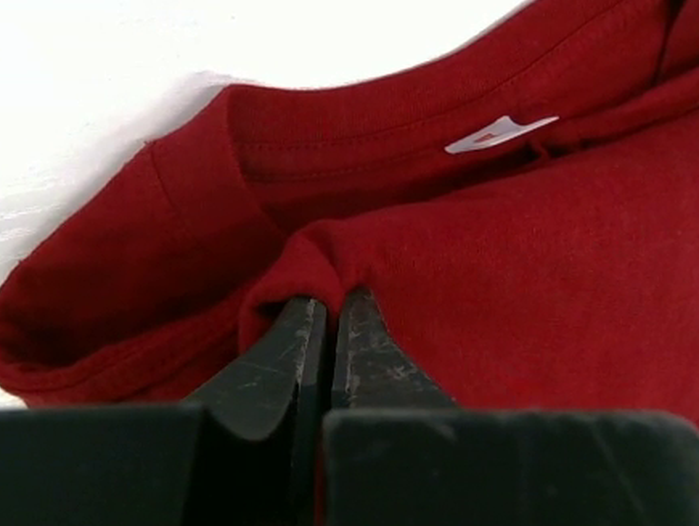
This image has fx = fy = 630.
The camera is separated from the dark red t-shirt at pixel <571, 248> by 6.9 inches.
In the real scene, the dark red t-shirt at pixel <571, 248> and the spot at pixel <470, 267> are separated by 1.3 inches, point to point.
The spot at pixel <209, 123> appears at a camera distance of 6.0 inches.
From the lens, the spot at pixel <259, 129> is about 6.5 inches away.
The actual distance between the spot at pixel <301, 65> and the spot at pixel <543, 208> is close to 3.1 inches.
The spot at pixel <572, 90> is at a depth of 7.7 inches.
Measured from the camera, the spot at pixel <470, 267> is 6.5 inches away.
